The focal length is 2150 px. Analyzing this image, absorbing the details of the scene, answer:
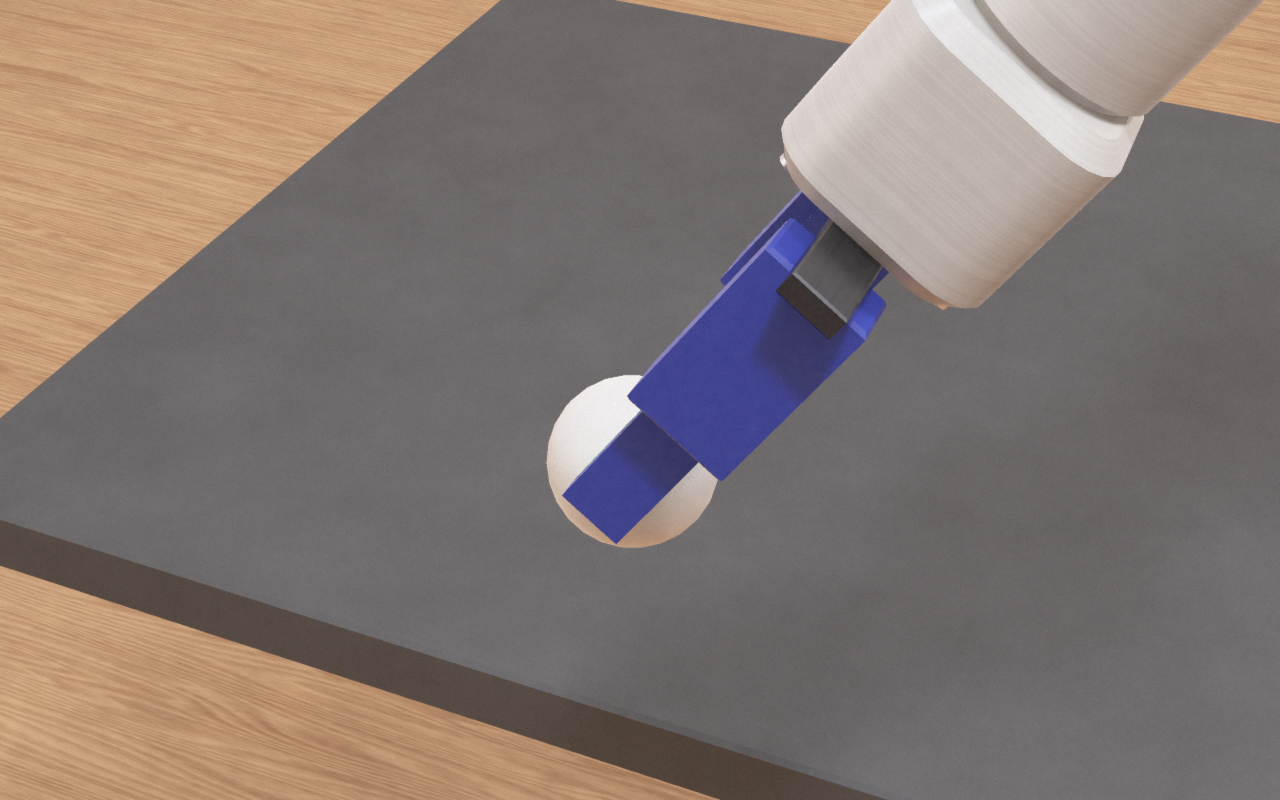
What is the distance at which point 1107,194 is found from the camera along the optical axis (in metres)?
1.06

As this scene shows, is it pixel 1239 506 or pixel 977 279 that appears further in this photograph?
pixel 1239 506

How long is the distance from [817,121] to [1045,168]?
45 millimetres

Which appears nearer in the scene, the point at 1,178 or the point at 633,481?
the point at 633,481

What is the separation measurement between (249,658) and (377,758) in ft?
0.55

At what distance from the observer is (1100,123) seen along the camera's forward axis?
407mm

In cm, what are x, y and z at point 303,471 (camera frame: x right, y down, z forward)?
(-13.8, 2.9, 88.4)

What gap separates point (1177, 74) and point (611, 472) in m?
0.14

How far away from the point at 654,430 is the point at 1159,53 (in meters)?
0.13

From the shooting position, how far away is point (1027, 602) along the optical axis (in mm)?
810

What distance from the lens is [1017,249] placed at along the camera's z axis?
1.362ft

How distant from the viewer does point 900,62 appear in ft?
1.32

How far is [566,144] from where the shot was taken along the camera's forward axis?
110.7 centimetres

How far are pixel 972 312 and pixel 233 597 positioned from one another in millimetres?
358

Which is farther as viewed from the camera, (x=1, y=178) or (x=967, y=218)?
(x=1, y=178)

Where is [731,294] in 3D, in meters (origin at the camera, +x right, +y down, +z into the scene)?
(0.018, -0.021, 0.424)

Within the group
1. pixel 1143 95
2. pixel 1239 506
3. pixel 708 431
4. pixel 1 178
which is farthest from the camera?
pixel 1 178

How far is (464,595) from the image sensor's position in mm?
818

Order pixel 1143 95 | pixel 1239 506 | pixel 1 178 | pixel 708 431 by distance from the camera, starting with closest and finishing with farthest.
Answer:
pixel 1143 95
pixel 708 431
pixel 1239 506
pixel 1 178

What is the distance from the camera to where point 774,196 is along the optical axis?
1061 millimetres

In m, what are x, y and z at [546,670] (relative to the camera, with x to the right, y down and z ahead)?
(-0.034, 0.098, 0.783)

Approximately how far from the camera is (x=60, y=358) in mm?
2172

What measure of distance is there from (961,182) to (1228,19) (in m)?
0.06
